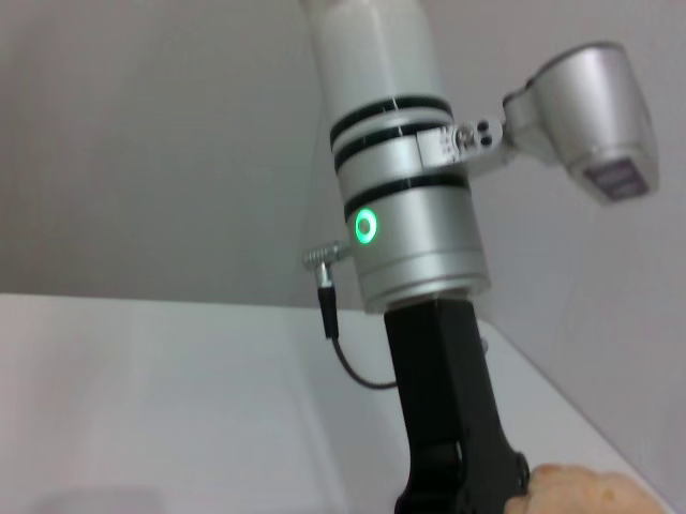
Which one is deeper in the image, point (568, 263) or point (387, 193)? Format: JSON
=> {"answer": "point (568, 263)"}
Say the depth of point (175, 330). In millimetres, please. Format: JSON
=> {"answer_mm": 654}
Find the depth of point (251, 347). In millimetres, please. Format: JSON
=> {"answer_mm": 651}
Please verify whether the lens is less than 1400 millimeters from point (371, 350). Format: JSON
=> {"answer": true}
